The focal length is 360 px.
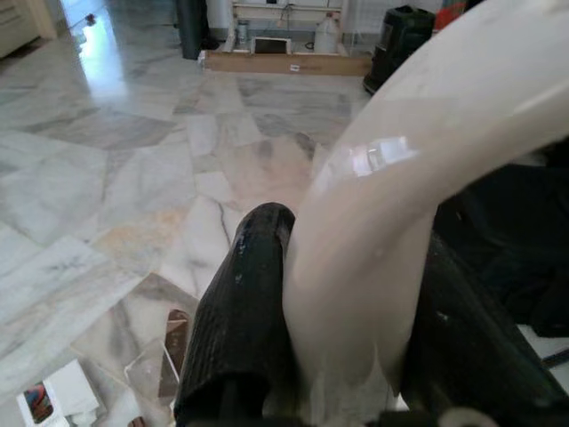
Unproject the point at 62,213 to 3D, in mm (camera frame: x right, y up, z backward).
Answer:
(-672, -10, -1078)

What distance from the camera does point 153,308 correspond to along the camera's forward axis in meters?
0.852

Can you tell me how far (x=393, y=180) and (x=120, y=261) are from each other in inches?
39.35

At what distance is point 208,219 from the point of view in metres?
1.085

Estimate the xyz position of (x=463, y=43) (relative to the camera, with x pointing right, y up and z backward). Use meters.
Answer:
(0.035, 0.033, -0.070)

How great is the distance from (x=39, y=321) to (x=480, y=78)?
1.001 meters

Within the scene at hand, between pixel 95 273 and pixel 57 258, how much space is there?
0.418ft

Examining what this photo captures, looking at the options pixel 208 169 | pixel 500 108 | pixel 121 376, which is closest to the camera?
pixel 500 108

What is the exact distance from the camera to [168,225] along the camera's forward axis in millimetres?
1058

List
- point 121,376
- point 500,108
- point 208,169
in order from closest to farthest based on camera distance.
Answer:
point 500,108
point 121,376
point 208,169

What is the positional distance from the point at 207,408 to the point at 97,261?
1000 mm

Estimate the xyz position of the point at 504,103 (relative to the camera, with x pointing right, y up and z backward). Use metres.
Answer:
(0.039, 0.019, -0.063)

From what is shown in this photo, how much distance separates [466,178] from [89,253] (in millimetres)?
1067

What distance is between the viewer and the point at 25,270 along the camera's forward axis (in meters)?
0.918

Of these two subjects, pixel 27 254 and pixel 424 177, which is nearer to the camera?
pixel 424 177

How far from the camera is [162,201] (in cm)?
113.8

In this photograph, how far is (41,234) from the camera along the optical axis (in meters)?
1.011

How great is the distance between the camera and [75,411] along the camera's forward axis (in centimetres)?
65.7

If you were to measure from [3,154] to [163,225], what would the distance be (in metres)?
0.744

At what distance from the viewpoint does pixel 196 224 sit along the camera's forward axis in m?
1.066

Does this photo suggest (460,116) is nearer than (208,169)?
Yes

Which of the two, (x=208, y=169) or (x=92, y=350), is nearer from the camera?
(x=92, y=350)

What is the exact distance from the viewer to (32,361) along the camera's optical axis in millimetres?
749
